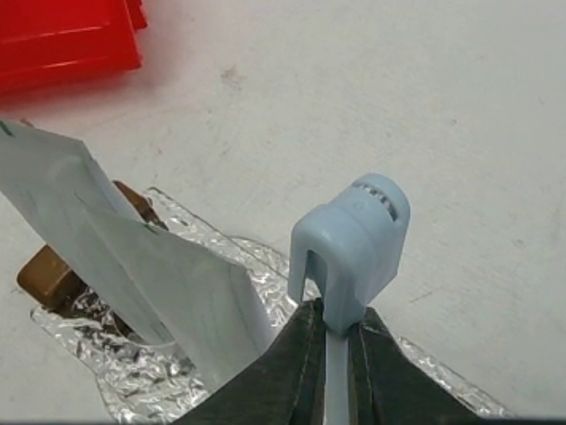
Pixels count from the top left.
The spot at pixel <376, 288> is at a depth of 13.6 centimetres.
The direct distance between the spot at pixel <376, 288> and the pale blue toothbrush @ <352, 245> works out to 1.9 centimetres.
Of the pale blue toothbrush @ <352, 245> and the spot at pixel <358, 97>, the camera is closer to the pale blue toothbrush @ <352, 245>.
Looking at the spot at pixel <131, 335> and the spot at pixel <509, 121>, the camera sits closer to the spot at pixel <131, 335>.
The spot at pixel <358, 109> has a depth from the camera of 38.1 centimetres.
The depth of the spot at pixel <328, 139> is 37.3 centimetres.
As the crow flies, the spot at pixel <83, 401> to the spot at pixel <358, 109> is 22.3 centimetres.
